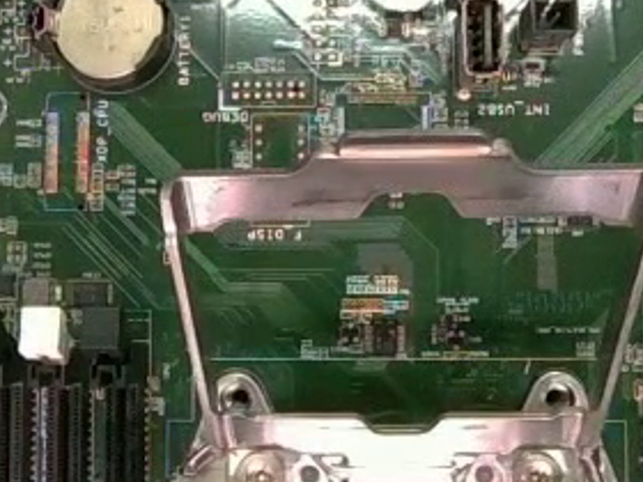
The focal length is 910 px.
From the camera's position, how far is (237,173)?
154mm

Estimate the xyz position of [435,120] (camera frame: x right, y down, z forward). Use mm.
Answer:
(20, -22, 162)

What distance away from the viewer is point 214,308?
16.2cm

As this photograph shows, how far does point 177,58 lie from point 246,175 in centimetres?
2.8

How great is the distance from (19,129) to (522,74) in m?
0.091

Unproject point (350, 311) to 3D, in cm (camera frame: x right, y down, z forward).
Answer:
(0.5, 1.2, 16.1)

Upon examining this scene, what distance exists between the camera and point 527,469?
6.01 inches

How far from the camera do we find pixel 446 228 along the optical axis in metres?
0.161

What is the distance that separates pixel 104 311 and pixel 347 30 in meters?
0.066

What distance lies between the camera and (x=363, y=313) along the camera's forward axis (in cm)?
16.1

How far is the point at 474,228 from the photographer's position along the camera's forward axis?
6.33 inches

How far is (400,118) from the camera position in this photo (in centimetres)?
16.3

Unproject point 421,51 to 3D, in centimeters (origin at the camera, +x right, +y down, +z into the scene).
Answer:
(1.8, -3.4, 16.3)

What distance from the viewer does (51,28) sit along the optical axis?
0.520 feet

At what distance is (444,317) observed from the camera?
0.525 feet

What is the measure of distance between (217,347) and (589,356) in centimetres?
6.5

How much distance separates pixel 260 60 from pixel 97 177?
3.6 cm

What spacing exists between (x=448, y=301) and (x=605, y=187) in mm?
34
